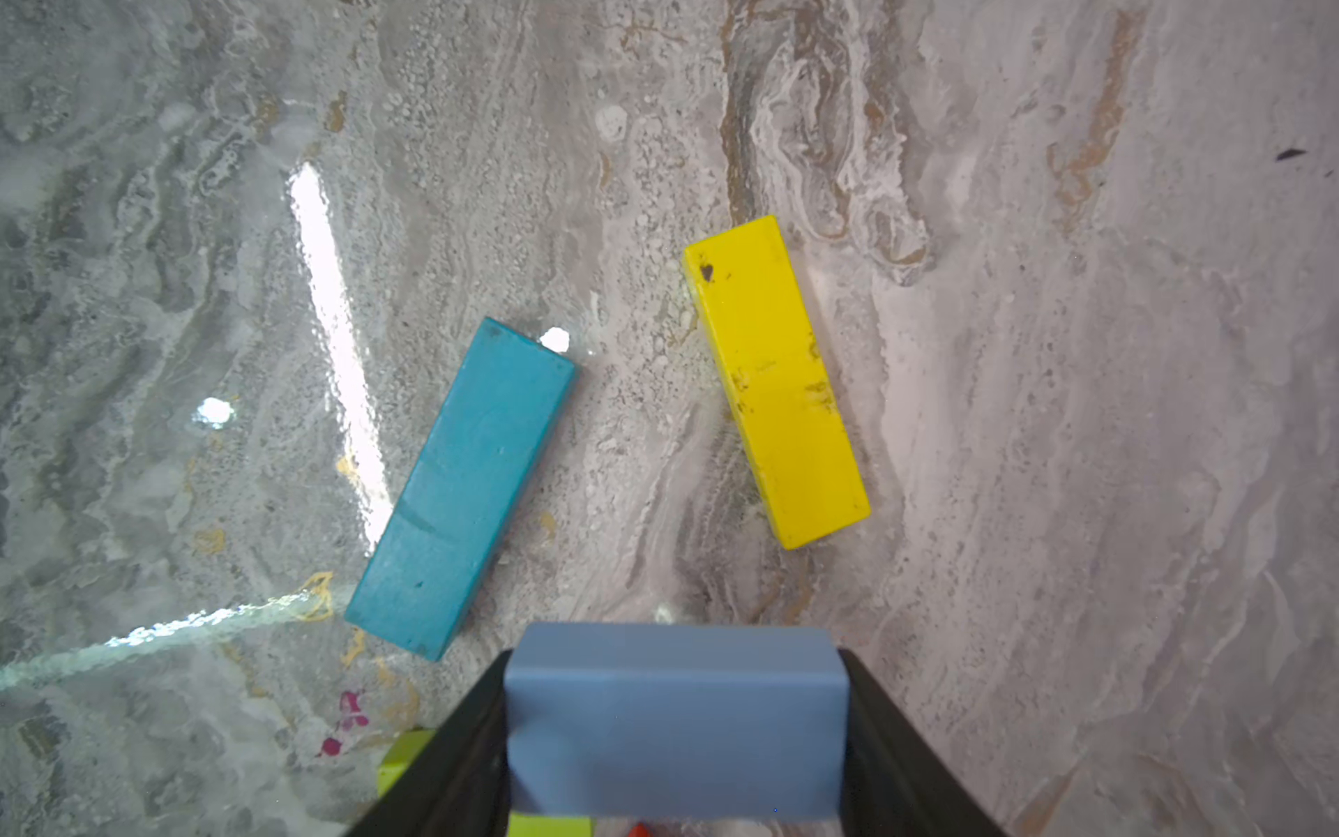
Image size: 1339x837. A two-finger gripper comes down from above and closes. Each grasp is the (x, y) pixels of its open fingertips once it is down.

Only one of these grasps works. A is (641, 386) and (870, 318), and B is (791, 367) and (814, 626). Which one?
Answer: A

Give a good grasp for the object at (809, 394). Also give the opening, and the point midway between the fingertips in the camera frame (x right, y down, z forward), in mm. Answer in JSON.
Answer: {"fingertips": [[692, 416], [843, 355]], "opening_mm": 52, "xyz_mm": [31, -7, 149]}

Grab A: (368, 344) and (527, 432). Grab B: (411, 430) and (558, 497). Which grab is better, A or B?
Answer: B

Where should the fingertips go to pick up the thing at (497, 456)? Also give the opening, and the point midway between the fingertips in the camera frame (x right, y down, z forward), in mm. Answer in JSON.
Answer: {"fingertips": [[395, 444], [552, 525]], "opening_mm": 53, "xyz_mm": [-60, 21, 144]}

